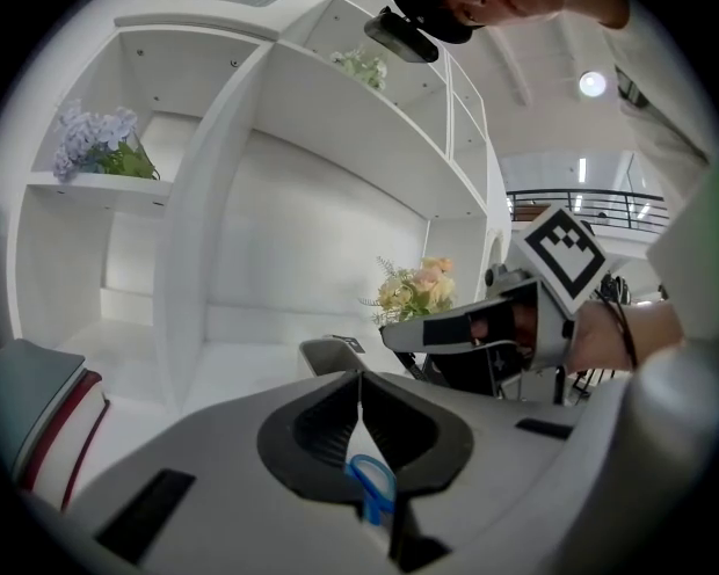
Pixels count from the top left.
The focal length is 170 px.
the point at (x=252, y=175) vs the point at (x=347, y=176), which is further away The point at (x=347, y=176).
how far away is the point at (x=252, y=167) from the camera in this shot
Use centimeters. About 32.4 cm.
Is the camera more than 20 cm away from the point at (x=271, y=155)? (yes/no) Yes.
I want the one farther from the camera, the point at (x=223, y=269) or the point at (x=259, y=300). The point at (x=259, y=300).
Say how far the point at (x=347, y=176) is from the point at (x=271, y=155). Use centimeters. About 21.7 cm.
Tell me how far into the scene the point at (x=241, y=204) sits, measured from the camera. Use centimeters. About 33.1 cm.
